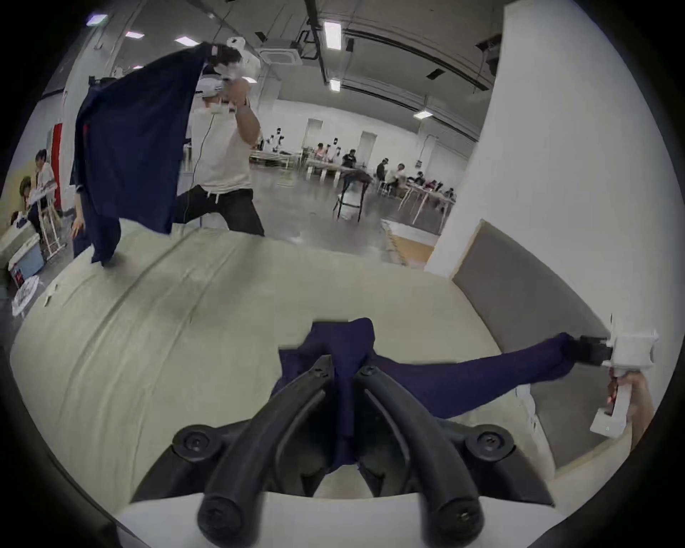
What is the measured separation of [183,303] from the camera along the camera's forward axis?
45.2cm

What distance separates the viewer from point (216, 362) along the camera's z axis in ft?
1.192

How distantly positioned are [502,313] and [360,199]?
2612 mm

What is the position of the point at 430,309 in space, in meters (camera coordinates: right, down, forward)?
(0.345, 0.135, 0.746)

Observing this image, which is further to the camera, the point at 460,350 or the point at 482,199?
the point at 482,199

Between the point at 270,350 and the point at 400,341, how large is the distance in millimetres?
365

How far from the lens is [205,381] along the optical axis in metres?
0.320

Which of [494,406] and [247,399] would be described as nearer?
[247,399]

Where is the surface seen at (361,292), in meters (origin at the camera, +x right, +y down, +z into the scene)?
(0.066, 0.064, 0.724)

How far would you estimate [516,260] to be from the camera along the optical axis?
63.5cm

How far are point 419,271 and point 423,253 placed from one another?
1708mm

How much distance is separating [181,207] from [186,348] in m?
0.945

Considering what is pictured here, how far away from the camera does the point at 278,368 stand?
40.5 centimetres

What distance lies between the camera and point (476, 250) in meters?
0.883

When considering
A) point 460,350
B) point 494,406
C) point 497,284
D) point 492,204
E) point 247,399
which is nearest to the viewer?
point 247,399

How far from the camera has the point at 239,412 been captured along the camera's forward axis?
0.975ft

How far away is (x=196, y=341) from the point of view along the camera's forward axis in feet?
1.253

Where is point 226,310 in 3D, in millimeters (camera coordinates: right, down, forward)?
(-317, 97, 489)

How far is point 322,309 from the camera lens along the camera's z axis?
0.601m

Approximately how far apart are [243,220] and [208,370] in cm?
84.1

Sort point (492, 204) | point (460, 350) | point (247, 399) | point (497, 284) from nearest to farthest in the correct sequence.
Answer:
point (247, 399) < point (460, 350) < point (497, 284) < point (492, 204)

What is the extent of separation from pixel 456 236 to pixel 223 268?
135.1 cm

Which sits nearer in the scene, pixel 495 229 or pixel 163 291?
pixel 163 291
